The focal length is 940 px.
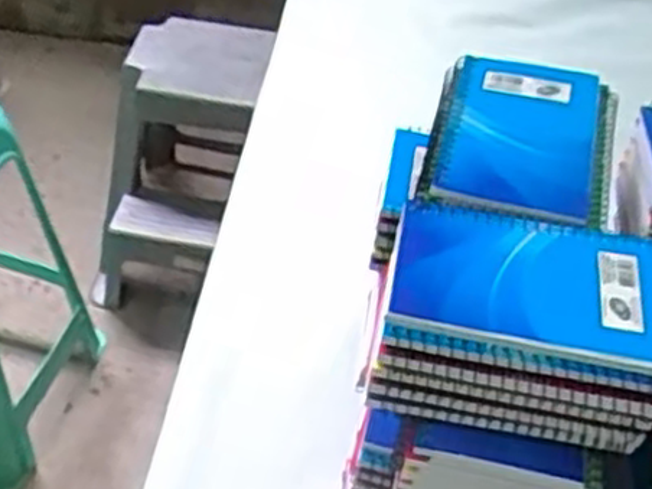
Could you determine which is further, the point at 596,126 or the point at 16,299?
the point at 16,299

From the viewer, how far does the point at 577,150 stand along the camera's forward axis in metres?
0.511

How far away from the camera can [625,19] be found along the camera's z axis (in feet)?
3.860

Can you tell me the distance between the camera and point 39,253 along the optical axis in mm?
1961

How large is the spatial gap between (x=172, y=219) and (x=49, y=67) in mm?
763

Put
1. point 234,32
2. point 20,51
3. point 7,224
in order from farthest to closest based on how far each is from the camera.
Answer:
point 20,51, point 7,224, point 234,32

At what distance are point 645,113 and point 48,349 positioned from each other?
1.423m

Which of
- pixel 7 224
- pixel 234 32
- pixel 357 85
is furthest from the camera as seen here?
pixel 7 224

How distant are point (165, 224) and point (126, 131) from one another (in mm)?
215

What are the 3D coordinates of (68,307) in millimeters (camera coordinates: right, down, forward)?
(-484, 119, 1762)

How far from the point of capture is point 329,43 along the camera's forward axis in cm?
149.7

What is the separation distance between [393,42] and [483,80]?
845 millimetres

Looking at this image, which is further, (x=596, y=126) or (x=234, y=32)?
(x=234, y=32)

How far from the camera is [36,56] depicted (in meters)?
2.291

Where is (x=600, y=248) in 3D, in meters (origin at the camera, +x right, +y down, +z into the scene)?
(0.136, 0.002, 0.466)

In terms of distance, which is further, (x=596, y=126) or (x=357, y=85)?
(x=357, y=85)

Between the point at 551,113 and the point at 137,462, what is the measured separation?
125.5 centimetres

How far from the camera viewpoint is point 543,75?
0.560 metres

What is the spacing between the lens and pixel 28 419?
5.281 ft

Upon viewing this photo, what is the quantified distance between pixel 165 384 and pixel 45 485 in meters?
0.286

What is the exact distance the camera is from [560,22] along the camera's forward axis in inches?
45.39

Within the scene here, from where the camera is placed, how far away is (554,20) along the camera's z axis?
3.780ft

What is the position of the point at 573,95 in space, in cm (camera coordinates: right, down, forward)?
(14.4, -8.6, 54.6)
